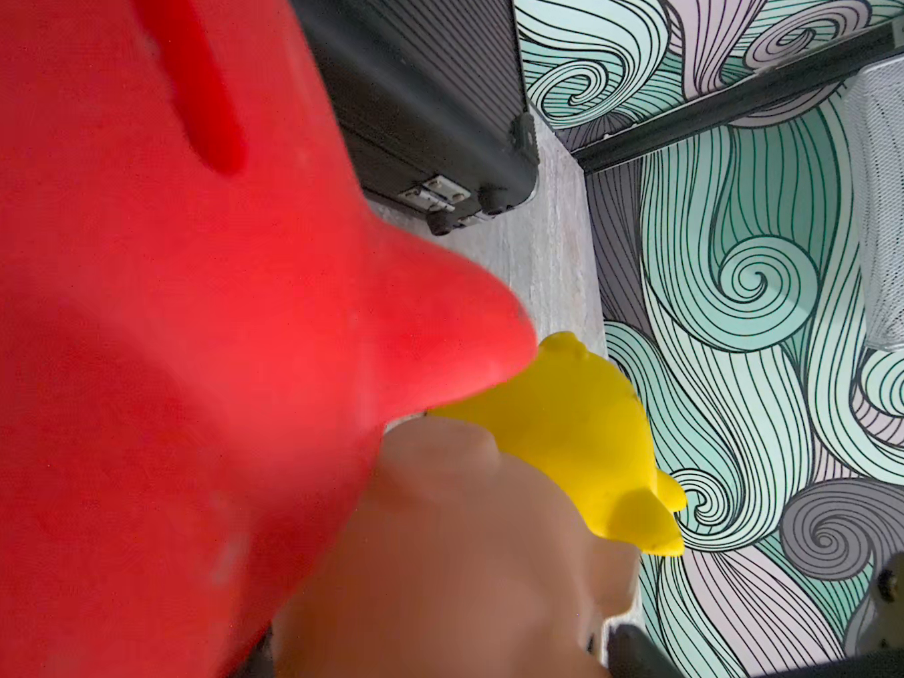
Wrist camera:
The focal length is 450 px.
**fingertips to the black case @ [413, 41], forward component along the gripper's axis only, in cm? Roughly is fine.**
13 cm

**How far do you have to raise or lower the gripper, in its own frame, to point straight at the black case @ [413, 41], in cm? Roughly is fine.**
12 cm up

